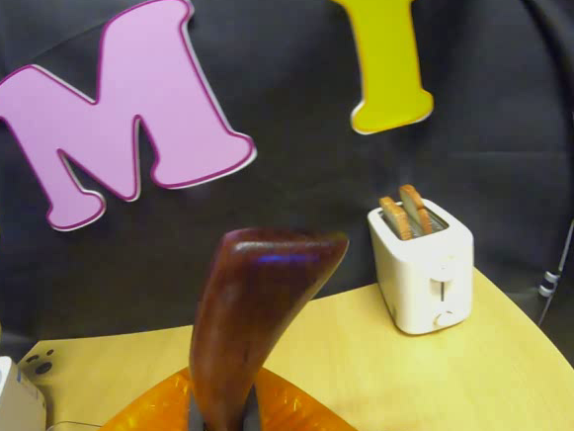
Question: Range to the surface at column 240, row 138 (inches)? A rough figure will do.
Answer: Roughly 18 in from the viewpoint.

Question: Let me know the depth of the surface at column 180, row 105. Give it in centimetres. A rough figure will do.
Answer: The depth is 41 cm.

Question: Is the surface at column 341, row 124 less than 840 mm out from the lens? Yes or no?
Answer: yes

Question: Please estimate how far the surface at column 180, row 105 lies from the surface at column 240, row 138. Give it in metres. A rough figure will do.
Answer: About 0.10 m, straight-line.

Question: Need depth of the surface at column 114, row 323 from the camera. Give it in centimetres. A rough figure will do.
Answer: Roughly 57 cm.

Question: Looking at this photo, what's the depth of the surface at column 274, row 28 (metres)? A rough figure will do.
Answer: 0.38 m from the camera.

